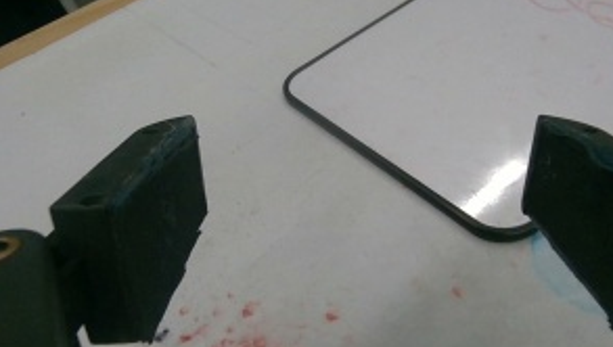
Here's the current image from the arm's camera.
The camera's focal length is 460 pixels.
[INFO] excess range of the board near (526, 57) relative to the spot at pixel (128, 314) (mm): 148
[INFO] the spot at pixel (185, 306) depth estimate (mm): 181
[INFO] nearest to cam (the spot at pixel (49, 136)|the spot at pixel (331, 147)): spot at pixel (331, 147)
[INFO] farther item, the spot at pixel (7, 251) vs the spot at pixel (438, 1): spot at pixel (438, 1)
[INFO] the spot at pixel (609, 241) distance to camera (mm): 79
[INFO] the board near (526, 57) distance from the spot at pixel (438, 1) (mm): 81
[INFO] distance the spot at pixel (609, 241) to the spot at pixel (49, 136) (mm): 296
